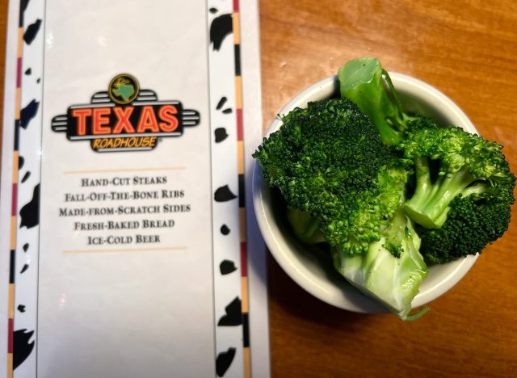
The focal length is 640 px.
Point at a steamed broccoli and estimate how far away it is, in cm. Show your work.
Location: (379, 179)
Edges: (282, 126), (490, 242)
Apparent size = √((490 − 282)² + (242 − 126)²) = 238 px
True size ≈ 9.9 cm
Depth = focal length × true size / apparent size = 640 × 9.9 / 238 = 26.6 cm
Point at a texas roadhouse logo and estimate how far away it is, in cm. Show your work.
Location: (124, 119)
Edges: (52, 122), (199, 114)
Apparent size = √((199 − 52)² + (122 − 114)²) = 147 px
True size ≈ 8.0 cm
Depth = focal length × true size / apparent size = 640 × 8.0 / 147 = 34.8 cm
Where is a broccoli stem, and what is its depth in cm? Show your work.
Location: (375, 97)
Edges: (350, 60), (401, 139)
Apparent size = √((401 − 350)² + (139 − 60)²) = 94 px
True size ≈ 4.1 cm
Depth = focal length × true size / apparent size = 640 × 4.1 / 94 = 27.9 cm
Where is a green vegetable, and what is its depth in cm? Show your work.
Location: (335, 171)
Edges: (287, 115), (380, 228)
Apparent size = √((380 − 287)² + (228 − 115)²) = 146 px
True size ≈ 6.0 cm
Depth = focal length × true size / apparent size = 640 × 6.0 / 146 = 26.3 cm
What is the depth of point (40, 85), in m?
0.35
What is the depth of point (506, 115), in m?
0.35
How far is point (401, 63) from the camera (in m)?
0.35
